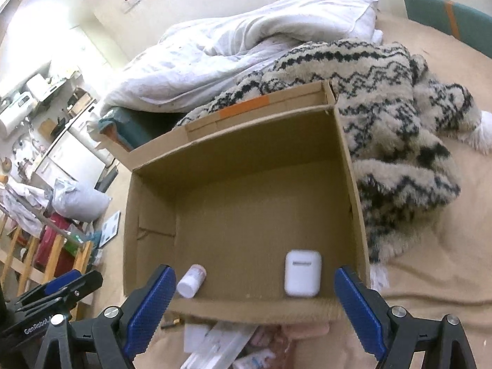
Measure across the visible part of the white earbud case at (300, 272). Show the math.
Real size ≈ 4.2 cm
Edge pixels: (284, 272), (321, 274)
Apparent size = √((321 − 284)² + (274 − 272)²) = 37 px
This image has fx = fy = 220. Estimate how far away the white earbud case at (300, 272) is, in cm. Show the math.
Distance from the camera = focal length × real size ÷ apparent size = 220 × 4.2 ÷ 37 = 25.0 cm
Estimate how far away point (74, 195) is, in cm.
136.2
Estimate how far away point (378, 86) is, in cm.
26.6
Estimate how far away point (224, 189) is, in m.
0.330
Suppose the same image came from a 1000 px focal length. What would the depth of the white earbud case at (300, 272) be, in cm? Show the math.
Distance from the camera = focal length × real size ÷ apparent size = 1000 × 4.2 ÷ 37 = 113.5 cm
